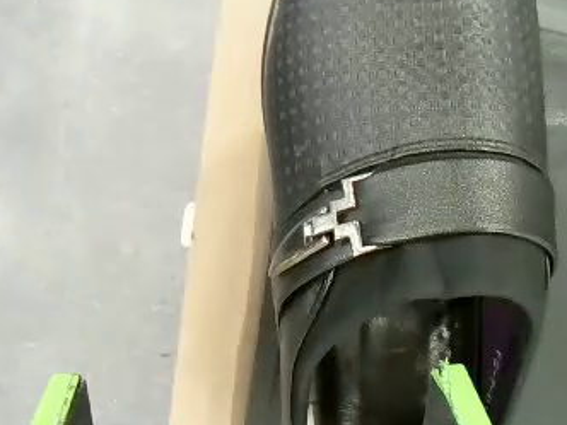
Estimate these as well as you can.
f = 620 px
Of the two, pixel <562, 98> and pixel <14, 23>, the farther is pixel <14, 23>.
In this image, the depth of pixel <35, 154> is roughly 1197 millimetres.
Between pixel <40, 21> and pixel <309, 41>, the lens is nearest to pixel <309, 41>.
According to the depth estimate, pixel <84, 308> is 1189 millimetres from the camera.
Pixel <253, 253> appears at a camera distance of 328 millimetres.
